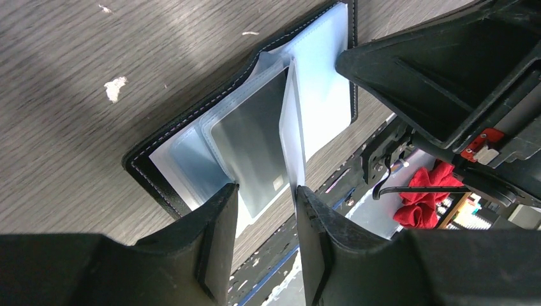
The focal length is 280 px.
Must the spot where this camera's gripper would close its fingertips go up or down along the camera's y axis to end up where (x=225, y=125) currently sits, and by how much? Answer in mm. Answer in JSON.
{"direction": "up", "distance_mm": 32}

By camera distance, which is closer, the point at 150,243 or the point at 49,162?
the point at 150,243

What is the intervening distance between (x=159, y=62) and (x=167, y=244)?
0.244 ft

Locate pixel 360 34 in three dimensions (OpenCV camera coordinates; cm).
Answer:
(6.1, -8.2, 18.7)

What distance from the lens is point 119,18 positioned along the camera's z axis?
9.3 cm

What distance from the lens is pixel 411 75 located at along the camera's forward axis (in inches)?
5.73

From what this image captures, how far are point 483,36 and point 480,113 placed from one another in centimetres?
3.3

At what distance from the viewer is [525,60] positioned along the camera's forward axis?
0.109m

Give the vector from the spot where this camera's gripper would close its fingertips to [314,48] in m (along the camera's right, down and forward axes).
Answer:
(0.027, -0.077, 0.003)

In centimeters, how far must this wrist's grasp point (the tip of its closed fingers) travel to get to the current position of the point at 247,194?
1.9

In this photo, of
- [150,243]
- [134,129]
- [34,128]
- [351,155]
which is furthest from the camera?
[351,155]

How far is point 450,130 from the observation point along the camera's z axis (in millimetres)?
143

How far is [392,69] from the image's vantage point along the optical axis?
0.495 ft

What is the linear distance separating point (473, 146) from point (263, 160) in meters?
0.106

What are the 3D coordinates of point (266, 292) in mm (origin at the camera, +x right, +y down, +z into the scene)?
(-4, 159, 317)

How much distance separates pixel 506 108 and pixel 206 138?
132 mm

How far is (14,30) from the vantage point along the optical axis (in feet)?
0.256

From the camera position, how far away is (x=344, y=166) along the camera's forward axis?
285 mm

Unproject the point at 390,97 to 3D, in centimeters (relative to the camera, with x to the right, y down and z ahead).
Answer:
(7.0, -3.3, 15.9)

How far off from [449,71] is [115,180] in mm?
166

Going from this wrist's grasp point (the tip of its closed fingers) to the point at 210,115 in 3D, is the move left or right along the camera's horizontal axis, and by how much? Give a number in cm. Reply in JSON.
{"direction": "left", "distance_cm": 2.5}

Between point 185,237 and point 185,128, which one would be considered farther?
point 185,128

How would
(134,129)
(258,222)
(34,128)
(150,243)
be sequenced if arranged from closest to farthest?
(150,243) → (34,128) → (134,129) → (258,222)

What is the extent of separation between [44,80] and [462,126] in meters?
0.170

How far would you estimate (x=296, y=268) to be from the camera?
34.0 centimetres

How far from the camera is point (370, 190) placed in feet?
1.241

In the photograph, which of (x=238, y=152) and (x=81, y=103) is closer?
(x=81, y=103)
